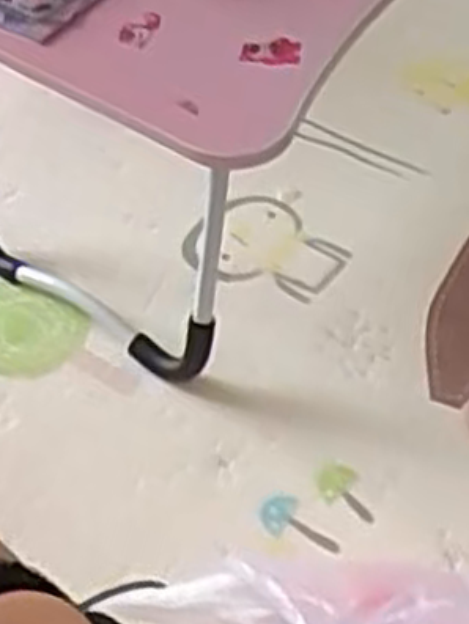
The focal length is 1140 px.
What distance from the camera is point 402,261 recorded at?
1.10 metres

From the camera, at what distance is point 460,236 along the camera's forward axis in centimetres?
112.0

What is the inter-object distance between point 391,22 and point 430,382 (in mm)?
461

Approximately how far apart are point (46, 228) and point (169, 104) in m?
0.40

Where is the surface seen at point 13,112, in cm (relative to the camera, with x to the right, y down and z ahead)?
(-24.4, -22.0, 125.6)

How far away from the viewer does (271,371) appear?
1017 mm

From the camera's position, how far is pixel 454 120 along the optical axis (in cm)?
121.3

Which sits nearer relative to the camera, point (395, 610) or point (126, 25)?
point (395, 610)

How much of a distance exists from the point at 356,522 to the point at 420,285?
26.2 centimetres

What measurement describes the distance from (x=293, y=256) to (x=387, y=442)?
0.792ft

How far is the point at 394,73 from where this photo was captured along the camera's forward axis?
123.3 cm

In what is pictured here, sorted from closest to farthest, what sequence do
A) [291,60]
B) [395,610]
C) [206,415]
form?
[395,610], [291,60], [206,415]

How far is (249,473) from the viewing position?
0.95 m

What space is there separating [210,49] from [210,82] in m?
0.05

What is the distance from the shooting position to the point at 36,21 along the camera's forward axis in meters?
0.96

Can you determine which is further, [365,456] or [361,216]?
[361,216]

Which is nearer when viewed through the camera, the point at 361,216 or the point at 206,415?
the point at 206,415

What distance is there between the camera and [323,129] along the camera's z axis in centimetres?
121.9

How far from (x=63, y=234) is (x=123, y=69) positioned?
341 millimetres

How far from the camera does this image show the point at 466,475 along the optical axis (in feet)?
3.03

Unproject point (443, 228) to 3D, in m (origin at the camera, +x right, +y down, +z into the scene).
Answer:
(0.206, -0.082, 1.124)

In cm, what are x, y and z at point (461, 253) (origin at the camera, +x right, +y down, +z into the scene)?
(22.1, -5.6, 110.5)

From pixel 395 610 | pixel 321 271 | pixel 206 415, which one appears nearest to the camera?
pixel 395 610
